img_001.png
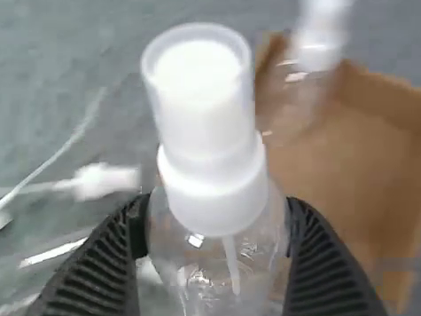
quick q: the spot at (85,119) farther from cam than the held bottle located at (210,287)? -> Yes.
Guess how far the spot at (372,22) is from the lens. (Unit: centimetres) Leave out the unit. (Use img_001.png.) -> 42.8
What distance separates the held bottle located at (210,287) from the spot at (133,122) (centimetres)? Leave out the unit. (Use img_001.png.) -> 25.6
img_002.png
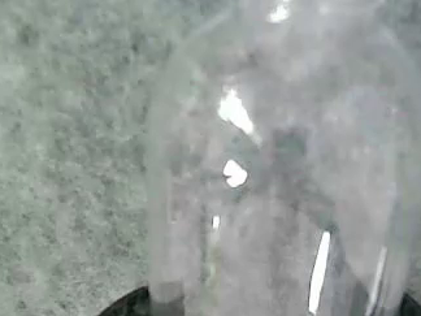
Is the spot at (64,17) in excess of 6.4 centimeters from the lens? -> Yes.
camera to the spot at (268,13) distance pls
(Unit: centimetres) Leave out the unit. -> 9.7
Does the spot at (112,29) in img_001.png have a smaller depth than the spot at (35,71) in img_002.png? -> No.
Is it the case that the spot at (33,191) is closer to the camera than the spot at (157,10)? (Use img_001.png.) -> Yes.
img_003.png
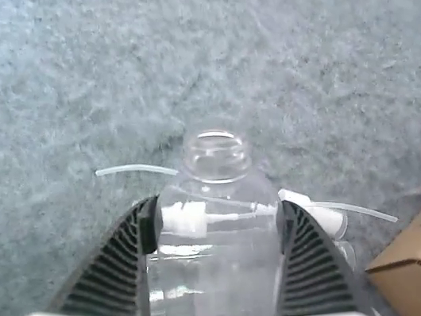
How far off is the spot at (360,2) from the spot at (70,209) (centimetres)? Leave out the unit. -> 28.2
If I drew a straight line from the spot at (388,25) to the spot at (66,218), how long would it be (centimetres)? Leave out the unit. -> 29.0
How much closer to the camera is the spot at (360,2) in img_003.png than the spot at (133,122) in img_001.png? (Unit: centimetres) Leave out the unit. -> 5.8
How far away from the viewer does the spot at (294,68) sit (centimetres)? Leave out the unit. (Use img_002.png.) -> 9.9
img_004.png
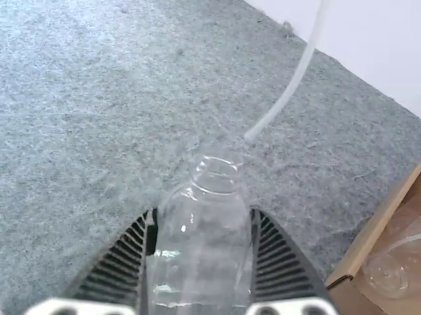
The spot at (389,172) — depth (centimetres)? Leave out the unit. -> 34.4
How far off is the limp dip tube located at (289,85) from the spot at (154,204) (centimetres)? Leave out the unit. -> 25.7
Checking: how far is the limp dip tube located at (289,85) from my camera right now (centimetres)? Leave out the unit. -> 41.5
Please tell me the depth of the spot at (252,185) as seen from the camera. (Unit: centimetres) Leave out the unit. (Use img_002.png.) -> 10.8
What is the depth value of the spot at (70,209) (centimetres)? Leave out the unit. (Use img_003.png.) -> 21.0
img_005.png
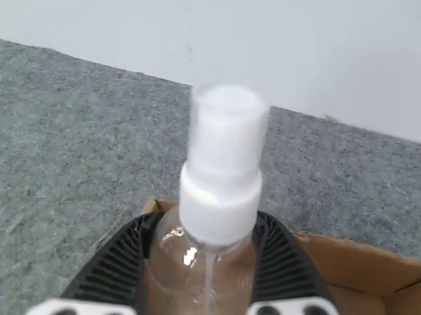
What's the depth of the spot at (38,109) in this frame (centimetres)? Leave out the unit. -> 27.2
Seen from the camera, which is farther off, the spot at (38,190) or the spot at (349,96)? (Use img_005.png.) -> spot at (349,96)
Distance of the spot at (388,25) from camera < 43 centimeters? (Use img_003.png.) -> Yes.
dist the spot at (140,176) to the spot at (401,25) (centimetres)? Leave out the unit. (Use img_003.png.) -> 25.6
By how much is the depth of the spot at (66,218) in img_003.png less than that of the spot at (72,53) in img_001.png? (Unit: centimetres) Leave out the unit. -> 17.5
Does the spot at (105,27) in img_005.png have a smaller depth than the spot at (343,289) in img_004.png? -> No.
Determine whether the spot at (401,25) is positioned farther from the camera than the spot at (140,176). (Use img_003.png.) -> Yes.
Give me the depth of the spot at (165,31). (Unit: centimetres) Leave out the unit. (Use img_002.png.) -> 10.8
